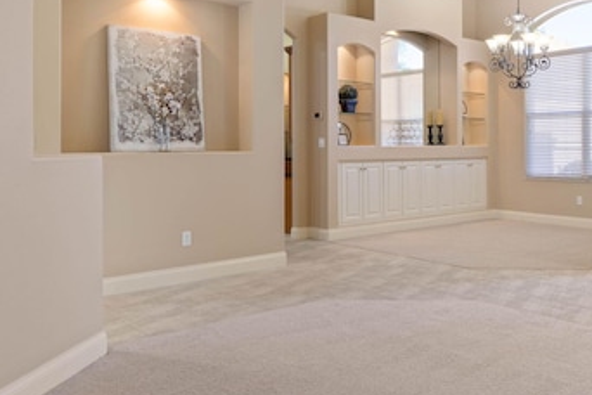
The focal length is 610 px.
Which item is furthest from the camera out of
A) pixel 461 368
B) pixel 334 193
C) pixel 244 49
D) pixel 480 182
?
pixel 480 182

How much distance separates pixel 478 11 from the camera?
918 centimetres

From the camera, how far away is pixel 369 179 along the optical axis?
783 centimetres

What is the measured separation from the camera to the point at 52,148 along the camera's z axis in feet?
15.1

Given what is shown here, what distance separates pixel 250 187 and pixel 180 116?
0.88m

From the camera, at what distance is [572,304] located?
423 centimetres

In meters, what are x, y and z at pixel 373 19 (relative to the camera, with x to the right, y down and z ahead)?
(1.02, -2.34, 7.80)

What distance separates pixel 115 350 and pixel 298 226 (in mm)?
4275

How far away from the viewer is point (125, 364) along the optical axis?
343 centimetres

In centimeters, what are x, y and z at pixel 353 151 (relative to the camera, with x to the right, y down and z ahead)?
(75, -59, 766)

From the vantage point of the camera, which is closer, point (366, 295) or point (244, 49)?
point (366, 295)

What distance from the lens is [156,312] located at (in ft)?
14.7

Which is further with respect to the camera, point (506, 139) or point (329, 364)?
point (506, 139)

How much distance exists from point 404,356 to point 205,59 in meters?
3.45

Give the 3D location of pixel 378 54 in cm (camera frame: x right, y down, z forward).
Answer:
(109, -189, 785)

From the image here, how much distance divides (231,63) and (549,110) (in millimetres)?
5069

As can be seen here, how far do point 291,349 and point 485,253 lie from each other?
337 cm

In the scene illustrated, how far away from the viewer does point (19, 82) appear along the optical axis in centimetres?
292

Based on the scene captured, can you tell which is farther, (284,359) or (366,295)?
(366,295)

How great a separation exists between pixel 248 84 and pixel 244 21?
584 mm

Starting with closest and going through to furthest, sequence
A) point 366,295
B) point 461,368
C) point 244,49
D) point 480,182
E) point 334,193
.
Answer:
point 461,368, point 366,295, point 244,49, point 334,193, point 480,182

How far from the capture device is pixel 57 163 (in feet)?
10.3

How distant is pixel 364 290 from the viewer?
492cm
